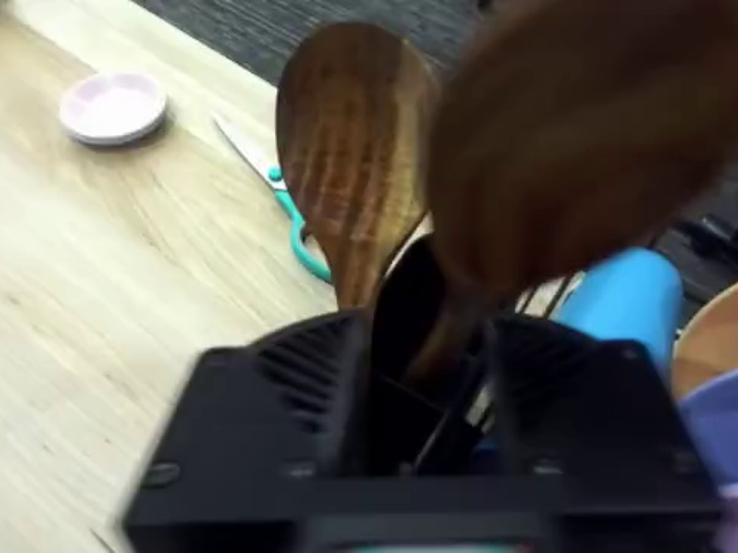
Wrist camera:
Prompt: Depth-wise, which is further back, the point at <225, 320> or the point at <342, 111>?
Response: the point at <225, 320>

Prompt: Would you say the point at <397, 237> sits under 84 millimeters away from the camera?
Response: no

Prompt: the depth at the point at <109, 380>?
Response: 353 millimeters

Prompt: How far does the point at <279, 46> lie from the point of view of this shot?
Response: 2046 millimeters

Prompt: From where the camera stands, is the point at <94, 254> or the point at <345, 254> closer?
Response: the point at <345, 254>

